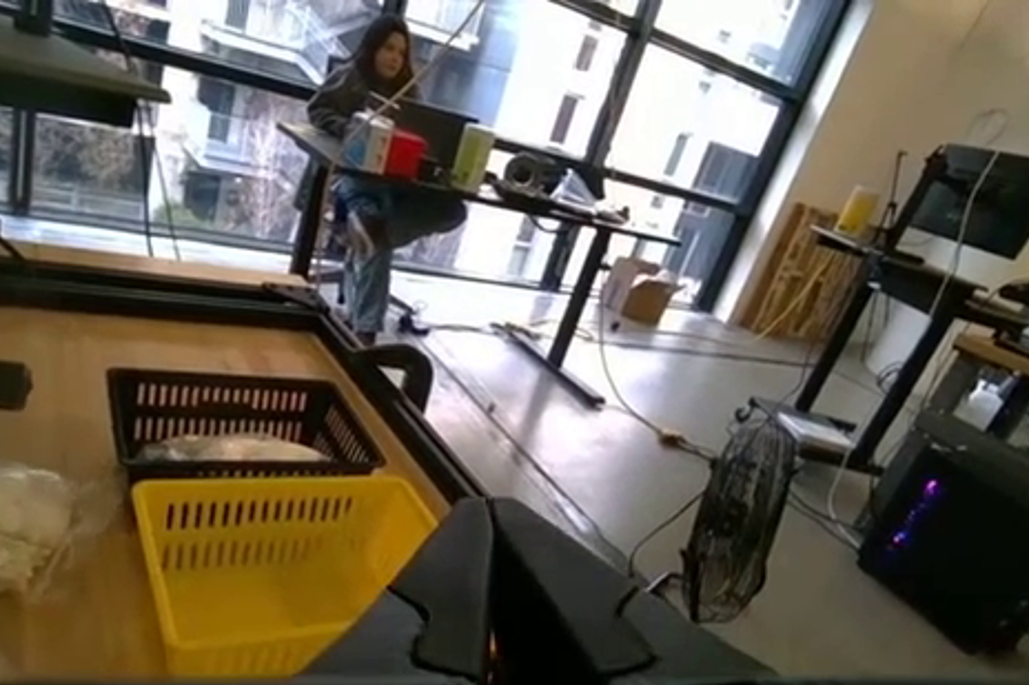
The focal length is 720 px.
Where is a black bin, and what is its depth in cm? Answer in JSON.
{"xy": [165, 402], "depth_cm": 47.5}
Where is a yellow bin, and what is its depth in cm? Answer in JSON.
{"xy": [273, 553], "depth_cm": 39.9}
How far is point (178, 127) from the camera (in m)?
3.366
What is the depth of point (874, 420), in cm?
306.7
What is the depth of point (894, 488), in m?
2.538
